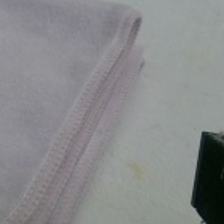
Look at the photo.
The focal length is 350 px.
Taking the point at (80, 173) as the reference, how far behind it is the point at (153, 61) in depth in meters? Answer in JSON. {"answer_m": 0.074}
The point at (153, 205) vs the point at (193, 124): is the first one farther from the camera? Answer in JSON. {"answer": false}
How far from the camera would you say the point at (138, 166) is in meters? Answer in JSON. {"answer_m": 0.177}
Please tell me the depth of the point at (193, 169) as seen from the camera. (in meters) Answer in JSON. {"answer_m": 0.182}
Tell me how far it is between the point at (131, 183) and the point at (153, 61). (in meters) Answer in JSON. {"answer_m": 0.100}
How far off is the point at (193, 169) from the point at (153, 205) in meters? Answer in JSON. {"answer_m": 0.032}
